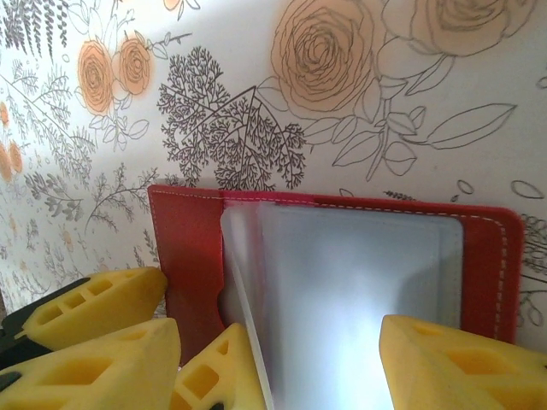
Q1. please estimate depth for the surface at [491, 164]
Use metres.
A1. The surface at [491, 164] sits about 0.084 metres away.

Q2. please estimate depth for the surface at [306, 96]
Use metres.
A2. The surface at [306, 96] sits about 0.111 metres away.

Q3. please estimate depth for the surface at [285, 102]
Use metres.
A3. The surface at [285, 102] sits about 0.116 metres away.

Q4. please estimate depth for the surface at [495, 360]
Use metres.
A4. The surface at [495, 360] sits about 0.068 metres away.

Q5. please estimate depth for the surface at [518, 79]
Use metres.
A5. The surface at [518, 79] sits about 0.077 metres away.

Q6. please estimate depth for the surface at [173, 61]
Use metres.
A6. The surface at [173, 61] sits about 0.147 metres away.

